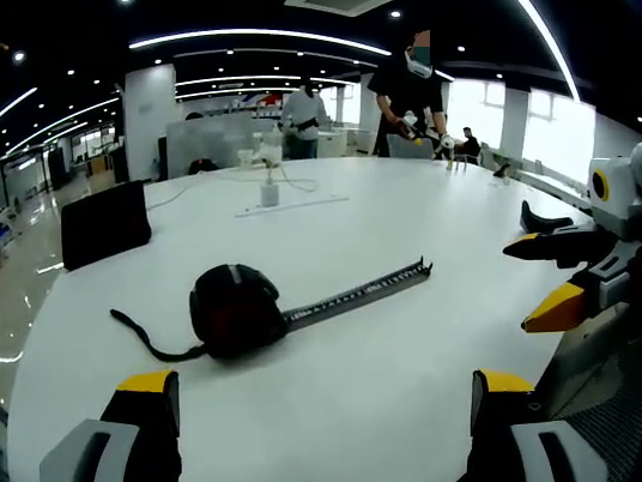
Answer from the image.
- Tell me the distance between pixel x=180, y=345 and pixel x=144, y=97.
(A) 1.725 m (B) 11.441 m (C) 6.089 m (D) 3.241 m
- (C)
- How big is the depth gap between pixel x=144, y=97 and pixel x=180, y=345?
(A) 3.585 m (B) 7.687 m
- (A)
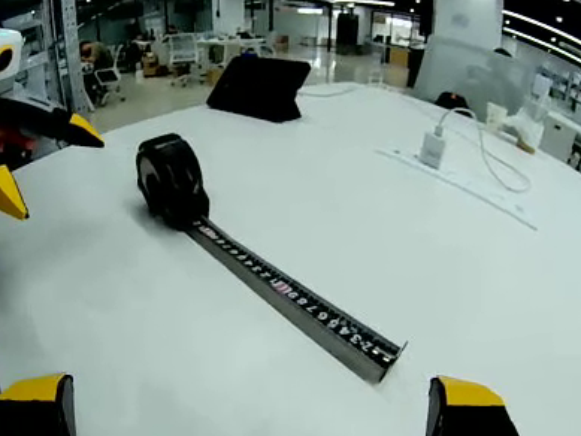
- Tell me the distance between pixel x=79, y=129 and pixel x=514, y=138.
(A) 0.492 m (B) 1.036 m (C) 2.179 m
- (B)
